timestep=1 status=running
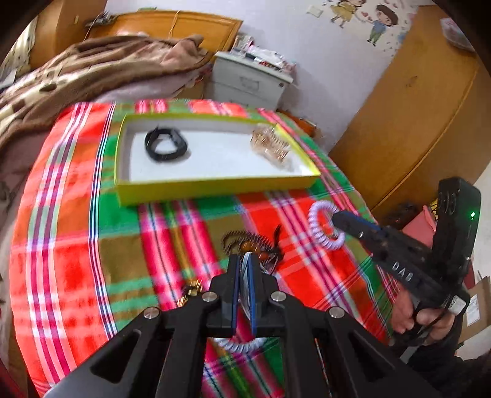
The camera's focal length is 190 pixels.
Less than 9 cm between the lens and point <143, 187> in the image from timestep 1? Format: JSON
{"result": false}
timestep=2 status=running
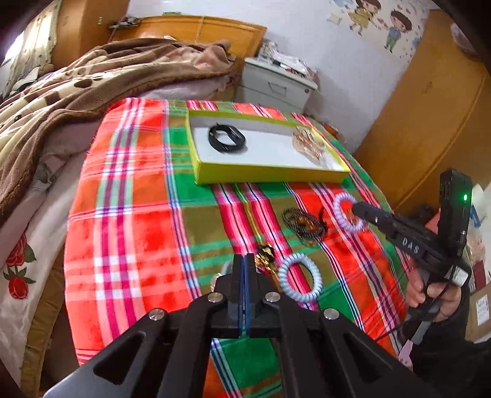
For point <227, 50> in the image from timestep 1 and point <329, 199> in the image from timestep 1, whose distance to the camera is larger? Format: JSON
{"result": "point <227, 50> in the image from timestep 1"}
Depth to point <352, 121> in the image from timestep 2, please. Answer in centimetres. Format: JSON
{"result_cm": 119.5}
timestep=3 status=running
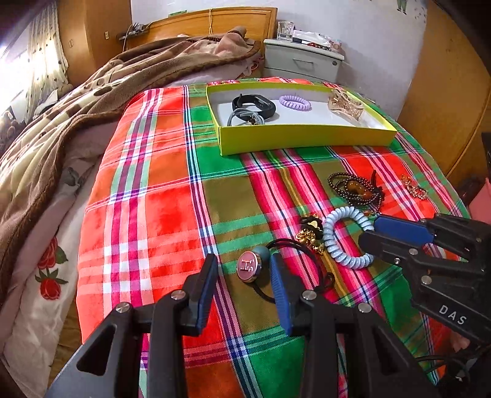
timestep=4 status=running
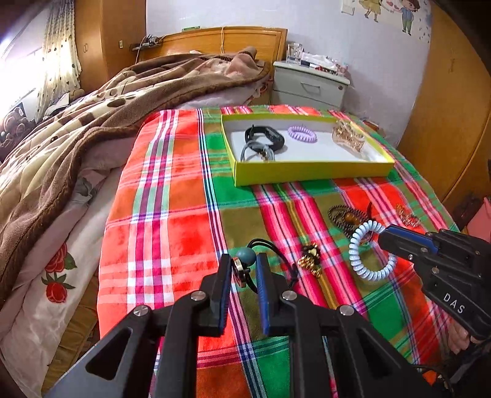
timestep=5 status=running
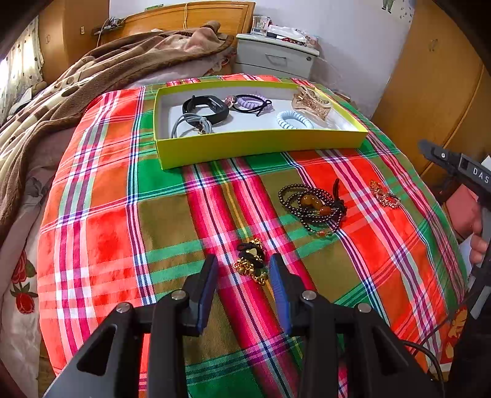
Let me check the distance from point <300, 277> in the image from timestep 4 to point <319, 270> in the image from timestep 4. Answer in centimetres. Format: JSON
{"result_cm": 1.9}
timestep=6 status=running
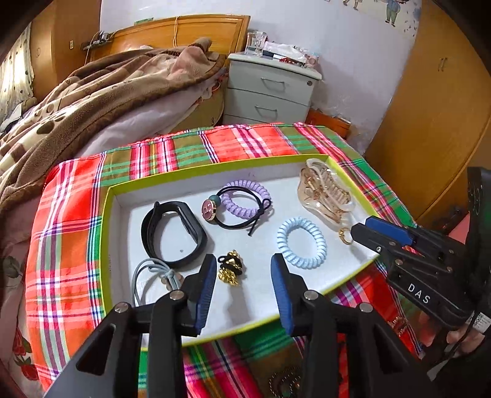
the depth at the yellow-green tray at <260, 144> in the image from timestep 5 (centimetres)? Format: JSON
{"result_cm": 18.0}
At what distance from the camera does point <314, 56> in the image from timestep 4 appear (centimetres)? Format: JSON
{"result_cm": 78.6}
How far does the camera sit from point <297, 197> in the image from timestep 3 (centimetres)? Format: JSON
{"result_cm": 16.3}
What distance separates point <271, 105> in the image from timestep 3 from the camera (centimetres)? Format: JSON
{"result_cm": 23.1}
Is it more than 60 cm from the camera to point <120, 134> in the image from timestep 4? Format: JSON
{"result": false}
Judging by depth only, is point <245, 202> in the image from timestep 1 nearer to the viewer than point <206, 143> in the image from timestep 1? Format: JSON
{"result": true}
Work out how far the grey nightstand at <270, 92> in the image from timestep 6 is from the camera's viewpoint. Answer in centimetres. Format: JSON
{"result_cm": 70.3}
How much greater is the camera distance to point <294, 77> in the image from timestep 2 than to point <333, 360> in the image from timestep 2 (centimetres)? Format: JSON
{"result_cm": 72.3}
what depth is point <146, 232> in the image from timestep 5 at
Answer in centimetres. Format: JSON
{"result_cm": 12.9}
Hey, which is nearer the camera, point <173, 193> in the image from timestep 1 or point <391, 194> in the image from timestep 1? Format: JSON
{"result": "point <173, 193> in the image from timestep 1"}
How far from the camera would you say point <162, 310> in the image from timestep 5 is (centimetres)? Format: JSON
{"result_cm": 6.5}
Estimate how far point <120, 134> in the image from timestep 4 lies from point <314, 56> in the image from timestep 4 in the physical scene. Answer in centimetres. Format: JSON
{"result_cm": 112.1}
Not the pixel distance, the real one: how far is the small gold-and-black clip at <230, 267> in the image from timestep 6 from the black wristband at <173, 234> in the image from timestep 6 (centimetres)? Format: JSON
{"result_cm": 6.5}
